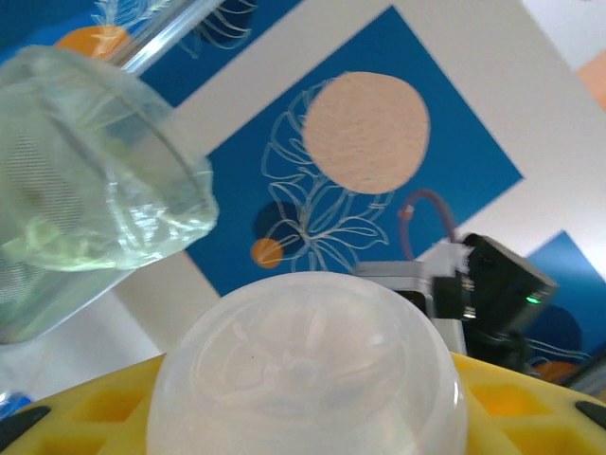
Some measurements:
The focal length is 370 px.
**What distance is the point at x=21, y=336 from the camera at?
[A] 11 centimetres [B] 44 centimetres [C] 27 centimetres [D] 17 centimetres**
[B] 44 centimetres

**Where along the depth axis is the point at x=98, y=144, counting from the camera?
[A] 18 centimetres [B] 33 centimetres**
[B] 33 centimetres

**Compute the depth of the bottle at x=309, y=370 in camera coordinates.
[A] 3 centimetres [B] 11 centimetres [C] 6 centimetres**
[C] 6 centimetres

**Judge whether the point at x=312, y=63 lies more than 33 centimetres away from the camera.
[A] No [B] Yes**
[B] Yes

**At what distance from the camera does the point at x=558, y=354 appear?
[A] 34 centimetres [B] 70 centimetres**
[B] 70 centimetres

**Guess how far the point at x=174, y=31 is from the lens.
[A] 117 centimetres [B] 71 centimetres [C] 191 centimetres**
[B] 71 centimetres

**Compute the depth of the point at x=341, y=99 in camera coordinates.
[A] 102 centimetres [B] 71 centimetres [C] 145 centimetres**
[B] 71 centimetres

**Is the point at x=582, y=237 more distant from the camera than 200 centimetres?
[A] No [B] Yes**
[A] No

